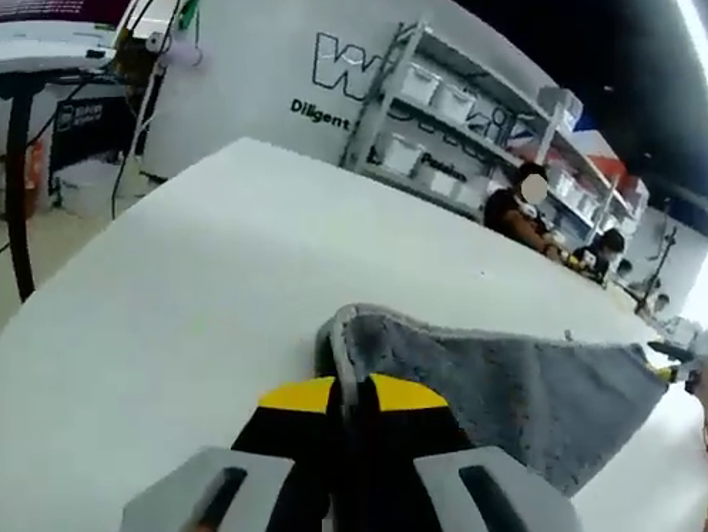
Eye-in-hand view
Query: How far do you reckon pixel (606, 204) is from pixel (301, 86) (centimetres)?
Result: 368.0 centimetres
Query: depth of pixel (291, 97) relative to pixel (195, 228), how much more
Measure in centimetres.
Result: 193.7 centimetres
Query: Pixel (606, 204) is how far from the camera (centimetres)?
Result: 269.9 centimetres
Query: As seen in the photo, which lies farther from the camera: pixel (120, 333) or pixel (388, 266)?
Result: pixel (388, 266)
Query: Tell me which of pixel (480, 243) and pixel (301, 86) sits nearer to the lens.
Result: pixel (480, 243)
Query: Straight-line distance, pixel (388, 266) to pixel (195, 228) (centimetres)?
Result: 20.7 centimetres
